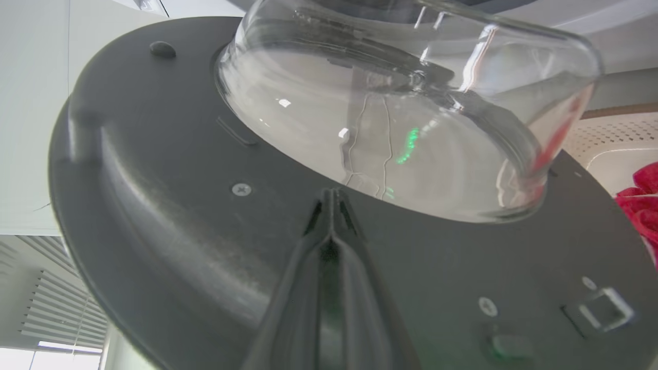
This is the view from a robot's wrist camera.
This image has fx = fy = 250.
sensor-to-pixel (589, 126) distance	38.7 centimeters
sensor-to-pixel (579, 146) distance	44.6 centimeters
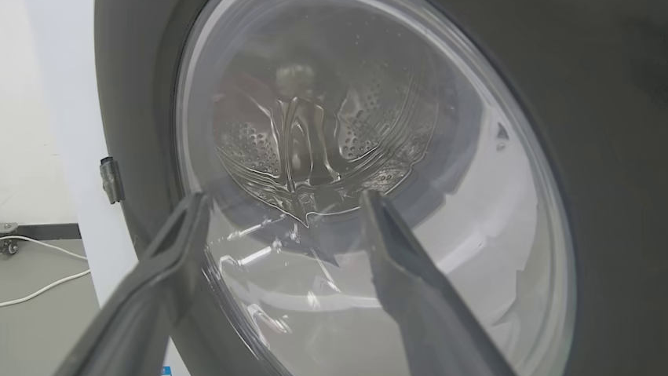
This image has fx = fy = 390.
sensor-to-pixel (6, 366) distance	66.4 centimeters
sensor-to-pixel (116, 268) distance	44.6 centimeters
